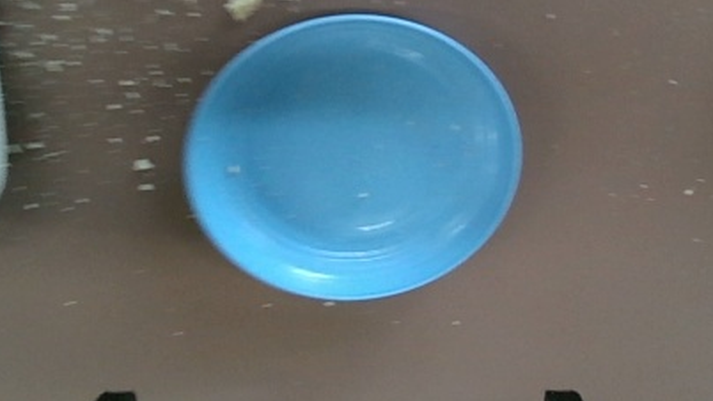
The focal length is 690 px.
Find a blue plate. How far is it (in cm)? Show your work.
Location: (355, 146)
Edges: (185, 157), (520, 157)
Size in pixels = 520 - 185 = 335 px
Physical size ≈ 19.9 cm
Depth = focal length * physical size / size in pixels = 690 * 19.9 / 335 = 41.0 cm
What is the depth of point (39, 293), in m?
0.459
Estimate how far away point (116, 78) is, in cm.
39.0
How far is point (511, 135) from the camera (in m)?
0.411
